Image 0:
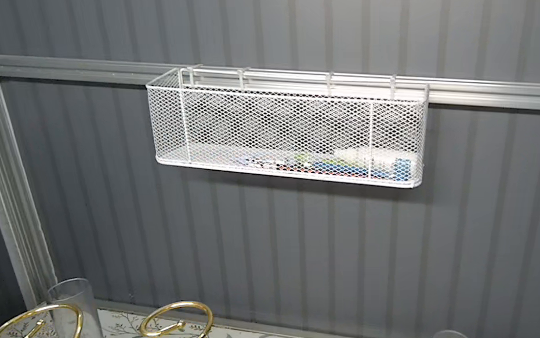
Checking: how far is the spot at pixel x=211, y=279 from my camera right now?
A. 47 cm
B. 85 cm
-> B
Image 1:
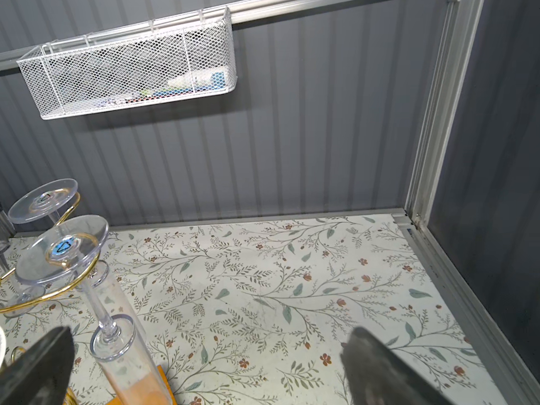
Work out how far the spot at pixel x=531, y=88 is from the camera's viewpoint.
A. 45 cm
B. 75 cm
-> A
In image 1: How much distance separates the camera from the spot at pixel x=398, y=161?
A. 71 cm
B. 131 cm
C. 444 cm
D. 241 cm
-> A
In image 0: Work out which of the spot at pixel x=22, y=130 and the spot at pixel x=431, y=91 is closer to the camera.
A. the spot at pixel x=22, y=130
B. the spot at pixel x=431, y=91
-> B
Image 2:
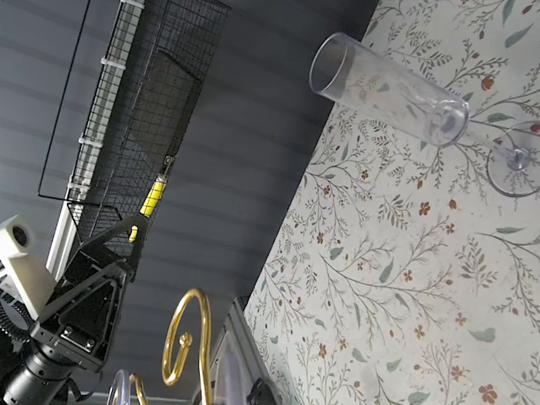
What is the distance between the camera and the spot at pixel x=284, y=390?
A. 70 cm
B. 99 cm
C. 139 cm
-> A
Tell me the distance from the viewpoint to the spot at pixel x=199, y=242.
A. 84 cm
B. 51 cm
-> A
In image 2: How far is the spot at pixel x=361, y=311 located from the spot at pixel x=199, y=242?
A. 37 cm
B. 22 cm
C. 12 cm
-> A
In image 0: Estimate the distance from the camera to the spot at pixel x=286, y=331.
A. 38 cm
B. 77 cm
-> B
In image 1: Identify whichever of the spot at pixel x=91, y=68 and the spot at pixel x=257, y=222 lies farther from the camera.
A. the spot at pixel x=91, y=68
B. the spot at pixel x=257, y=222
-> B
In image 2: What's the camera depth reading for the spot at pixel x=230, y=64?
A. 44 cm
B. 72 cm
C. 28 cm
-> B
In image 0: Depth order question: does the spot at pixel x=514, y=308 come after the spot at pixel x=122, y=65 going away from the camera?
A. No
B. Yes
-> A
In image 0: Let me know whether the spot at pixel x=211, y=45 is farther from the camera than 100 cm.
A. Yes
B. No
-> B
